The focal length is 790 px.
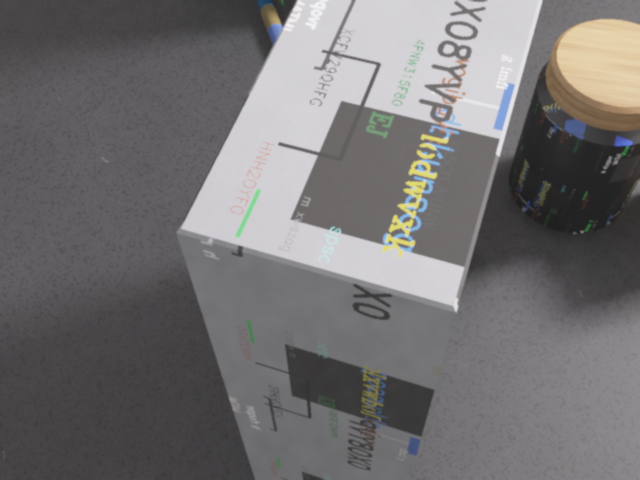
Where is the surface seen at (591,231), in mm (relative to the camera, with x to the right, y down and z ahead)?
(139, -4, 402)

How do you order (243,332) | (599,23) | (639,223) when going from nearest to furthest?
(243,332) < (599,23) < (639,223)

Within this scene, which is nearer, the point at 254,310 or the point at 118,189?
the point at 254,310

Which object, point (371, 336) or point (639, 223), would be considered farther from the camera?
point (639, 223)

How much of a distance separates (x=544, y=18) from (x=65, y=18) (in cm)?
30.5

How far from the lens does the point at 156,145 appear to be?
446 millimetres

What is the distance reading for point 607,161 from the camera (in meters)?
0.352

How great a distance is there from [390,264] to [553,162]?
0.783 ft

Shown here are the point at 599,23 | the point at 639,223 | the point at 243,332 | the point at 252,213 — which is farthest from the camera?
the point at 639,223

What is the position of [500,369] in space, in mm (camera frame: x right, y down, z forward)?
(85, 61, 370)

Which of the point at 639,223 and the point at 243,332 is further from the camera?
the point at 639,223

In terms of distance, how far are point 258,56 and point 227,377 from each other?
0.303 metres

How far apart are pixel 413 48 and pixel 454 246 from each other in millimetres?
55

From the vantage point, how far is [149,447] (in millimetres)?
353

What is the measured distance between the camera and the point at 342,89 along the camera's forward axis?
0.177 metres

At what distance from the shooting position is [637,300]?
38.8 centimetres

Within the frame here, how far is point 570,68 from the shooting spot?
13.41 inches

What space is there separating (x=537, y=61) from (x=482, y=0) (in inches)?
11.90

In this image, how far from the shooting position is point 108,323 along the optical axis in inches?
15.22

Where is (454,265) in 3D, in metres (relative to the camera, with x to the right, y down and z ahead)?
(0.026, 0.005, 0.152)

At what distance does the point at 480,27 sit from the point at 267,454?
0.162 metres

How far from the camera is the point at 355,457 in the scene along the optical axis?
24.3cm

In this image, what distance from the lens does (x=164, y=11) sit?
1.659 feet
